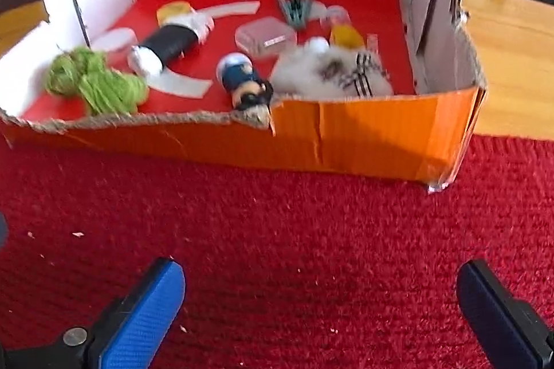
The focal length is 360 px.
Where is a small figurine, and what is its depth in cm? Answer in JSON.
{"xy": [249, 91], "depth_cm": 15.7}
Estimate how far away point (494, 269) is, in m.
0.127
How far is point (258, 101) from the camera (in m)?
0.155
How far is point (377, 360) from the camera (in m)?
0.106
